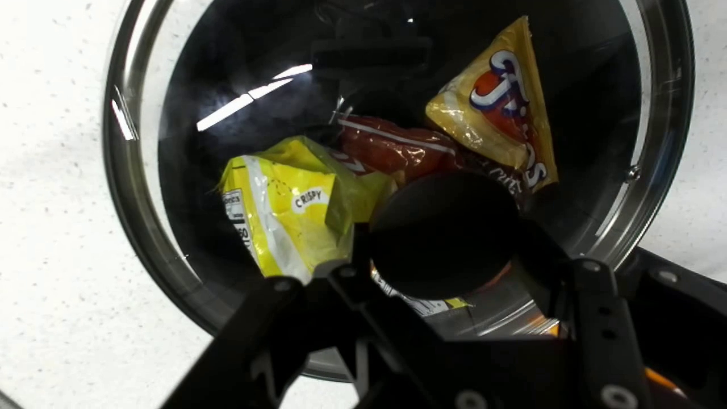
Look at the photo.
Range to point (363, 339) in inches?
4.0 inches
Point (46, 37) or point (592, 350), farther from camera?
point (46, 37)
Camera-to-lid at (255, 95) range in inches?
10.2 inches
